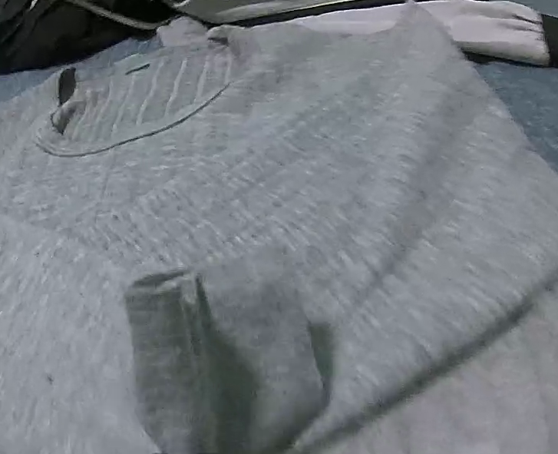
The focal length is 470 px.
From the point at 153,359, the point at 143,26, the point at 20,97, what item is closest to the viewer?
the point at 153,359

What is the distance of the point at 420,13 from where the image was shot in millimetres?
297

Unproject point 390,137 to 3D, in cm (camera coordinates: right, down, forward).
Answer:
(5.7, -4.7, 23.5)

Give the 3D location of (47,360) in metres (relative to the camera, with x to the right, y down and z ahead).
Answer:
(-0.095, 0.053, 0.173)

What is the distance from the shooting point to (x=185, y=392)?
0.401 feet

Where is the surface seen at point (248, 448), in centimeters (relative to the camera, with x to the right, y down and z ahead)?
(-0.8, 6.9, 13.6)

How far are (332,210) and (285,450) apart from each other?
0.109 metres

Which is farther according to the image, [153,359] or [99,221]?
[99,221]

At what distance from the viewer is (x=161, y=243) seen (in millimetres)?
214

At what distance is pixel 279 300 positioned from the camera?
15.9 cm

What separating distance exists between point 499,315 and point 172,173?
0.576 ft

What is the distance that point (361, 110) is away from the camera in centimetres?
26.0

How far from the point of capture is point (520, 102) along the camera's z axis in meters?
0.287

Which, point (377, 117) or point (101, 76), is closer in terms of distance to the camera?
point (377, 117)

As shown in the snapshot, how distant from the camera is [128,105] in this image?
32.7 centimetres

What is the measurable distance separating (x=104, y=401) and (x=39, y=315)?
0.203 feet

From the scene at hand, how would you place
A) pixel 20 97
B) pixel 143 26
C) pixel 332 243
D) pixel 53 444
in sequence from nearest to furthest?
pixel 53 444, pixel 332 243, pixel 20 97, pixel 143 26

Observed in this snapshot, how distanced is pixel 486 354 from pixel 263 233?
10.7cm

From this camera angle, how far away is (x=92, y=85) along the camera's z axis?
36.4cm

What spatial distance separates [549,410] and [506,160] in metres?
0.121

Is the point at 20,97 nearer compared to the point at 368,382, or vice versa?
the point at 368,382

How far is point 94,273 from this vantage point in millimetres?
204

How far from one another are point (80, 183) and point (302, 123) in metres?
0.133
